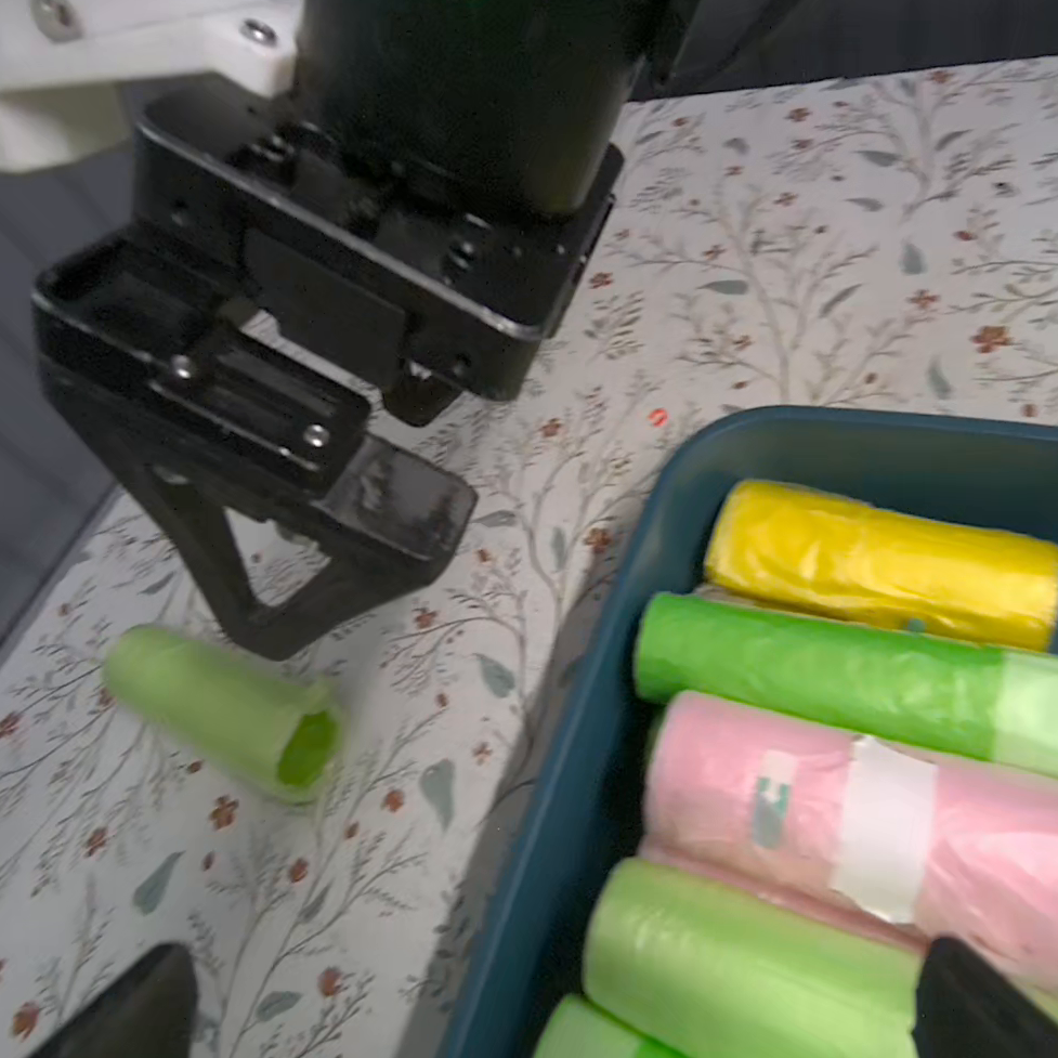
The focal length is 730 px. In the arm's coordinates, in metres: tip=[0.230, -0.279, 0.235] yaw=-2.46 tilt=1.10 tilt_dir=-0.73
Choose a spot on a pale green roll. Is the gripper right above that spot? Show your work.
Pale green roll: at (784, 1002)
Spot straight below the gripper: (701, 1046)
Offset right in the picture ≈ 0.025 m
Offset up in the picture ≈ 0.010 m
Picture right, in the arm's axes = (cos(yaw), sin(yaw)) = (cos(-2.46), sin(-2.46)) = (-0.777, -0.630)
Picture up, in the arm's axes = (-sin(yaw), cos(yaw)) = (0.630, -0.777)
Move = offset right * picture right + offset up * picture up = 0.025 * (-0.777, -0.630) + 0.010 * (0.630, -0.777) = (-0.013, -0.024) m
Target = tip + move = (0.230, -0.279) + (-0.013, -0.024) = (0.217, -0.303) m
Length of the move = sqrt((-0.013)^2 + (-0.024)^2) = 0.027 m
Lined up (within 0.02 m)? 0.027 >= 0.02, so no
